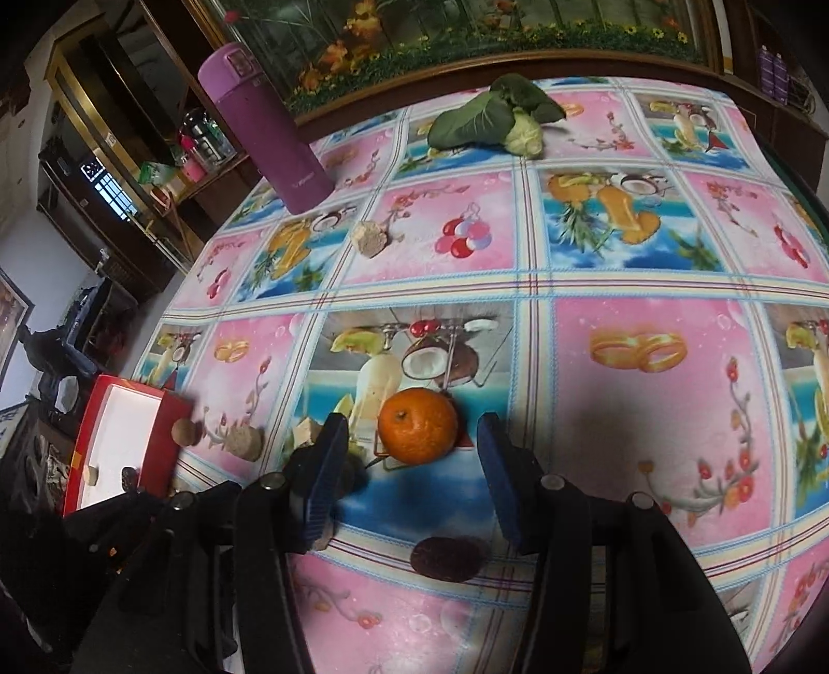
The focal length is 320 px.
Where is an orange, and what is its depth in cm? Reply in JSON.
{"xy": [418, 420], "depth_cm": 11.9}
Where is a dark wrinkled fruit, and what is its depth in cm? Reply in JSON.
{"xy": [453, 560], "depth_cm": 9.7}
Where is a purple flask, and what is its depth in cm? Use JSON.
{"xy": [248, 108], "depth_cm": 22.4}
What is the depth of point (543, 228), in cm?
18.8
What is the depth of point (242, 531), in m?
0.056
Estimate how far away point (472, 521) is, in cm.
11.6
